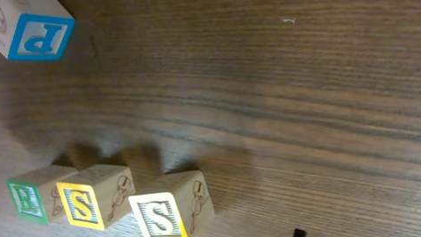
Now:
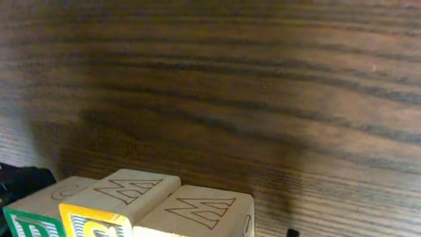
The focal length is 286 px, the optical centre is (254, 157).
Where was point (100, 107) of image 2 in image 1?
[96, 125]
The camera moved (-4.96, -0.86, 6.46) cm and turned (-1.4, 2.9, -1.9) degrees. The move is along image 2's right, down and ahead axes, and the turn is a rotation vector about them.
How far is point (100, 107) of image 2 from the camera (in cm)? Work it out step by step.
In image 1: (96, 125)
Lens distortion: small
Corrected for the turn = (96, 125) rotated by (1.4, -2.9, 1.9) degrees = (77, 111)
Shift in x = 77 - 100 = -23 px
Pixels from centre = 77 - 254 = -177 px
Depth = (focal length * move right - pixels from centre * move ahead) / shift = (286 * (-4.96) - (-177) * 6.46) / (-23) = (-1418.56 - (-1143.42)) / (-23) = -275.14 / (-23) = 12.0 cm
